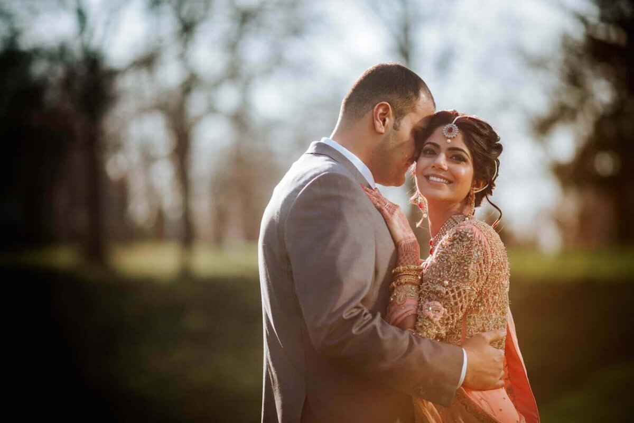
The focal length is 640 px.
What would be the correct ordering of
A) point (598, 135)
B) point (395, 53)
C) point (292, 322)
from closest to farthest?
point (292, 322), point (395, 53), point (598, 135)

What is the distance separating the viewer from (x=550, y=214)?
18672 mm

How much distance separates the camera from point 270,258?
2793 millimetres

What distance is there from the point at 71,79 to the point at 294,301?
39.3 ft

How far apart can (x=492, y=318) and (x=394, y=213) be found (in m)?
0.70

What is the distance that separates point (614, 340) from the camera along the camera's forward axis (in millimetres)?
11547

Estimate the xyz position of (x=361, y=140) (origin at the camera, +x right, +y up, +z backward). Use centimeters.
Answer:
(21, 33, -299)

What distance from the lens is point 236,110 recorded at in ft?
48.0

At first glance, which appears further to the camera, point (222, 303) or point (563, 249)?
point (563, 249)

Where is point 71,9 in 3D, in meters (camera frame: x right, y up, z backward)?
(-5.10, 4.19, -13.21)

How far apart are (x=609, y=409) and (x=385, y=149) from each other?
8.16 metres

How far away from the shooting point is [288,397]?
2.78 meters

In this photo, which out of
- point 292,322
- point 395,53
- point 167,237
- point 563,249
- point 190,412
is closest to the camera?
point 292,322

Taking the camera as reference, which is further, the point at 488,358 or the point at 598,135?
the point at 598,135

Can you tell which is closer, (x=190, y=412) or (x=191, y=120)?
(x=190, y=412)

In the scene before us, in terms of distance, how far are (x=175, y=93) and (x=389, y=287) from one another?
1196cm

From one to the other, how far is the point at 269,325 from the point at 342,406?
527 millimetres

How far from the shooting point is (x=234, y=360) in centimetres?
1070

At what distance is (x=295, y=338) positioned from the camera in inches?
108

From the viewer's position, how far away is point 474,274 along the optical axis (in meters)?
2.91

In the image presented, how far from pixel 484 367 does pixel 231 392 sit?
24.4 feet

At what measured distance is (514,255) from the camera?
16.1 metres

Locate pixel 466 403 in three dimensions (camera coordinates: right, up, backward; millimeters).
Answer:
(695, -894, -2963)
